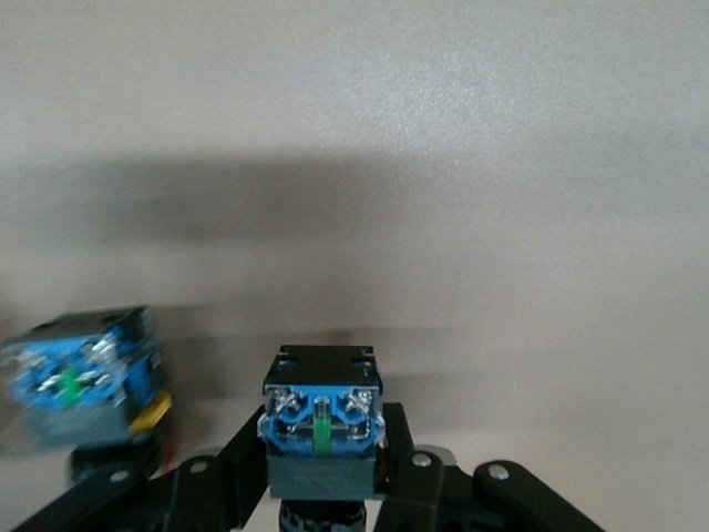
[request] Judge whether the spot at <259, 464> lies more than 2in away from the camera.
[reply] Yes.
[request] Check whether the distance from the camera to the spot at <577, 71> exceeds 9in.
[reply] No.
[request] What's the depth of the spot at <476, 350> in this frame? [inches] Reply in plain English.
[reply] I'd estimate 6.7in.
